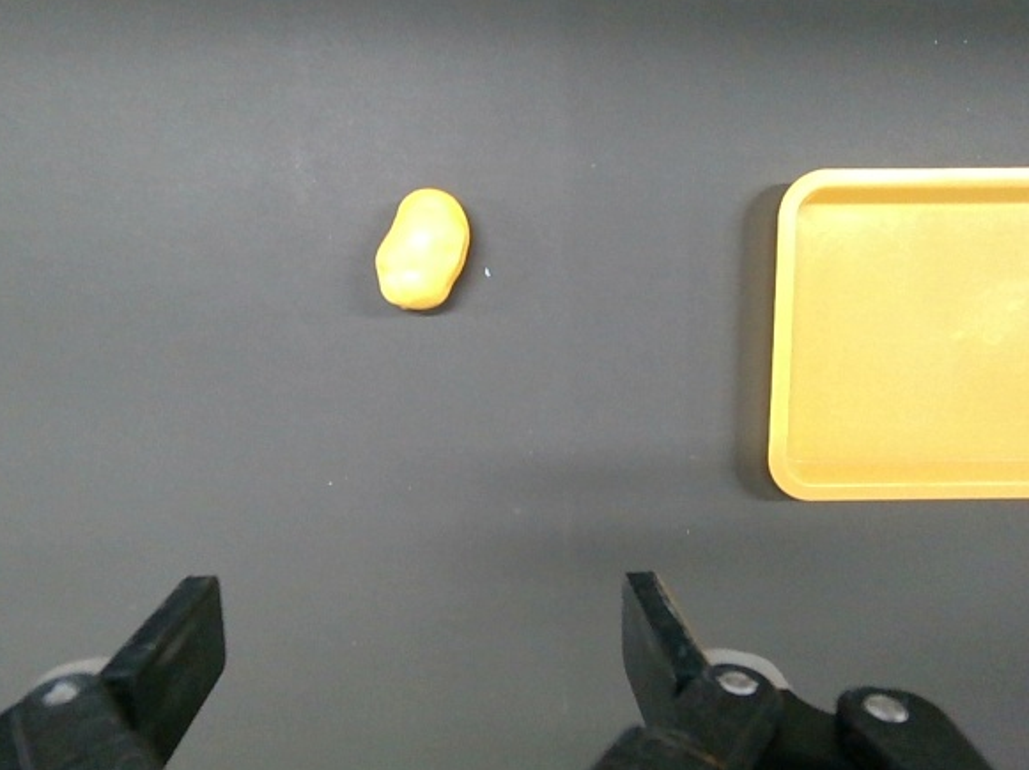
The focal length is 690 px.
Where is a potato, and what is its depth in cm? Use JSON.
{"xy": [422, 246], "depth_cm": 51.4}
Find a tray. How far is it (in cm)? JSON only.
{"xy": [904, 335], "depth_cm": 56.4}
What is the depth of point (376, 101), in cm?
55.1
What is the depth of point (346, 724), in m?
0.610
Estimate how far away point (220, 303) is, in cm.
56.9
